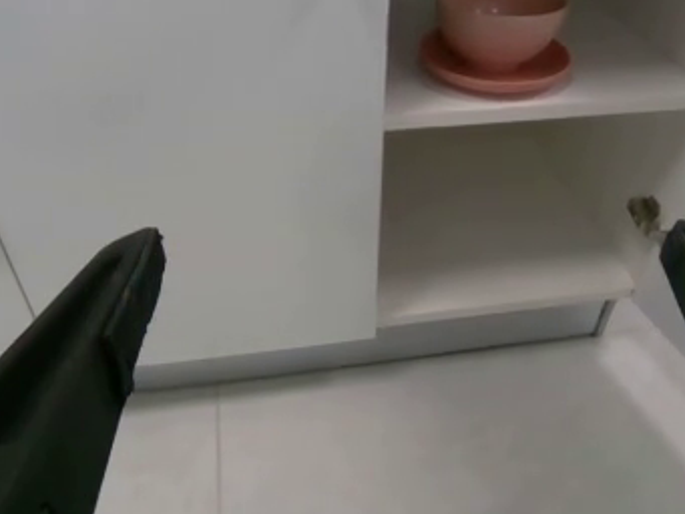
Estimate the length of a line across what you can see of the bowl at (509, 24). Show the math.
True size ≈ 12.3 cm
Opposite edges: (440, 24), (561, 24)
Size in pixels = 561 − 440 = 121 px
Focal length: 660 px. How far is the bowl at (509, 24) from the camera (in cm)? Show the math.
Distance from the camera = focal length × true size / size in pixels = 660 × 12.3 / 121 = 67.1 cm
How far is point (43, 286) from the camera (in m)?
0.669
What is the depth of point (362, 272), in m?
0.729
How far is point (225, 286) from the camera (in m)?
0.708
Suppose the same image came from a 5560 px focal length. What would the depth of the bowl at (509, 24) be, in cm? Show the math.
Distance from the camera = focal length × true size / size in pixels = 5560 × 12.3 / 121 = 565.2 cm
